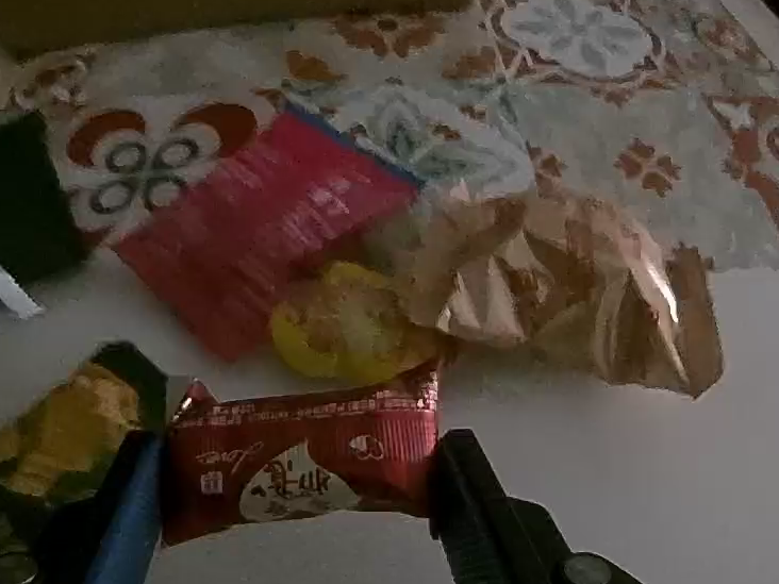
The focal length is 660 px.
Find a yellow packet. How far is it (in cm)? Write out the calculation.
Location: (344, 329)
Endpoints: (306, 379), (397, 295)
Apparent size = sqrt((397 - 306)^2 + (379 - 295)^2) = 124 px
True size: about 3.1 cm
Distance = focal length * true size / apparent size = 660 * 3.1 / 124 = 16.5 cm
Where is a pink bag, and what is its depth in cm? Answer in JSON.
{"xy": [280, 217], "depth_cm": 17.6}
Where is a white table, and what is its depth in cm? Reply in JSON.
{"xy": [769, 440], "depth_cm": 14.2}
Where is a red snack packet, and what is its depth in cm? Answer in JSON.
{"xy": [301, 462], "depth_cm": 10.8}
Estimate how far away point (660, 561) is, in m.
0.128
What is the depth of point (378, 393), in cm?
11.6
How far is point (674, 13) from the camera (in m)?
0.281
